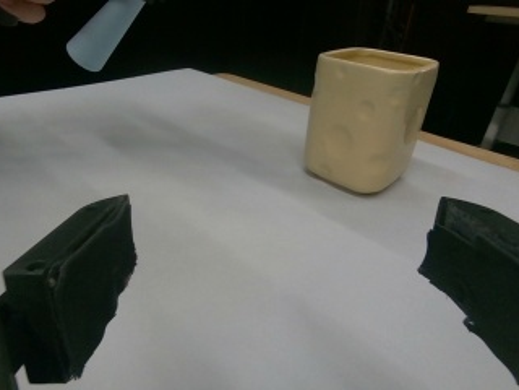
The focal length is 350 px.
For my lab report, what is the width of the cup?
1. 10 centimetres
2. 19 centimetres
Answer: 1.
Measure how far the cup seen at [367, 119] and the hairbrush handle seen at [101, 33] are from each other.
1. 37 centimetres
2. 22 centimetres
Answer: 2.
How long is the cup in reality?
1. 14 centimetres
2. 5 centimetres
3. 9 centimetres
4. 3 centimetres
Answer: 1.
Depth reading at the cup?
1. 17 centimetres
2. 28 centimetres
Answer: 2.
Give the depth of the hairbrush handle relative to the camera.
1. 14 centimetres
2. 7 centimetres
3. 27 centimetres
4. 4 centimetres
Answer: 3.
